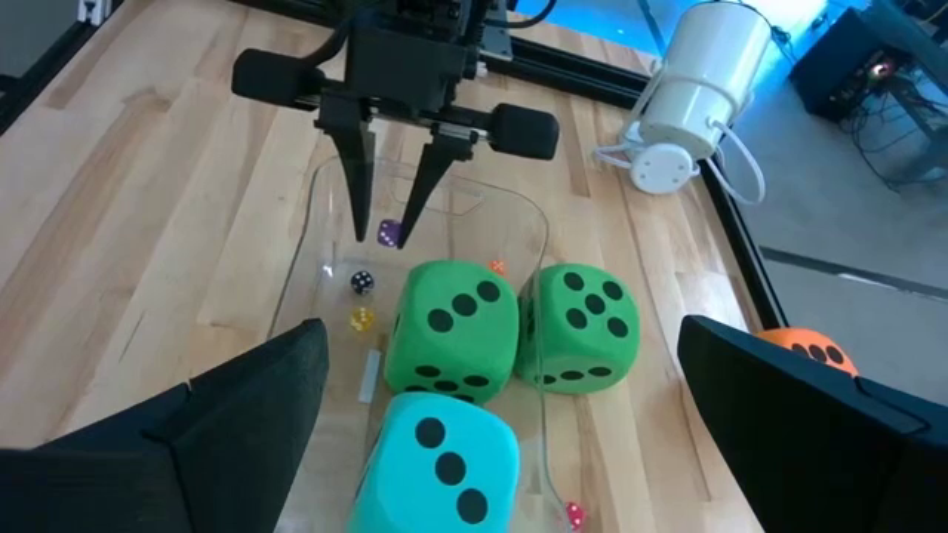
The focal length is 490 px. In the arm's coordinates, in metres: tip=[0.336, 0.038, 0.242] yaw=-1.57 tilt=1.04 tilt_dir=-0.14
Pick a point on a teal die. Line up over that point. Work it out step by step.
Teal die: pixel (439, 483)
Going straight down, the gripper lands at: (410, 509)
Offset right in the image ≈ 0.014 m
Offset up in the image ≈ 0.013 m
Image right, in the arm's axes = (cos(yaw), sin(yaw)) = (cos(-1.57), sin(-1.57)) = (0.001, -1.000)
Image up, in the arm's axes = (-sin(yaw), cos(yaw)) = (1.000, 0.001)
Move = offset right · image right + offset up · image up = 0.014 · (0.001, -1.000) + 0.013 · (1.000, 0.001) = (0.013, -0.014) m
Target = tip + move = (0.336, 0.038) + (0.013, -0.014) = (0.349, 0.024) m
Distance to move = √(0.013² + (-0.014)²) = 0.019 m
Already lined up (within 0.02 m)? 0.019 < 0.02, so yes
